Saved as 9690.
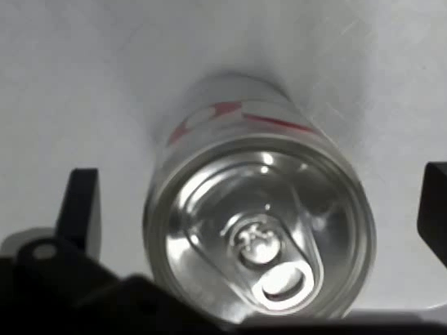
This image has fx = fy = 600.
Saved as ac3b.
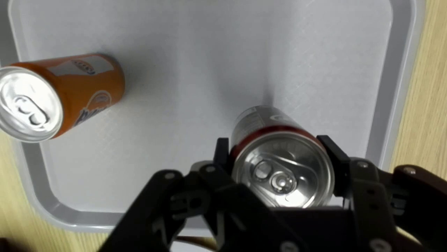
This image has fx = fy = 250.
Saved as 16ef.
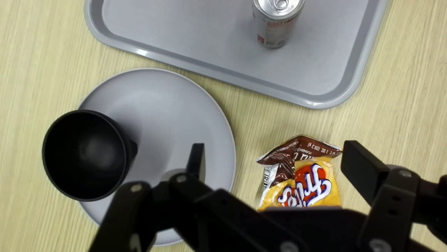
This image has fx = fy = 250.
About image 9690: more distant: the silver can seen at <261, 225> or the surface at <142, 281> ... silver can seen at <261, 225>
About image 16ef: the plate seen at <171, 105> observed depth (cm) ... 38.6
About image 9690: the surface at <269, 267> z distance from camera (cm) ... 14.8
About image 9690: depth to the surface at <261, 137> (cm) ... 14.1
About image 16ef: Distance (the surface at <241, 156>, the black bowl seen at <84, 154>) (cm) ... 23.8
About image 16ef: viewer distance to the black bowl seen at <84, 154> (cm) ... 38.6
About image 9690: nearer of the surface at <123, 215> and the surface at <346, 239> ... surface at <346, 239>
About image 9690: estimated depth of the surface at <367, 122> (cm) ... 24.7
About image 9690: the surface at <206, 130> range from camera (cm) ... 15.5
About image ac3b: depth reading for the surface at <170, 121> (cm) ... 28.4
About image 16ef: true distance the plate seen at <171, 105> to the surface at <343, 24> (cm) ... 27.2
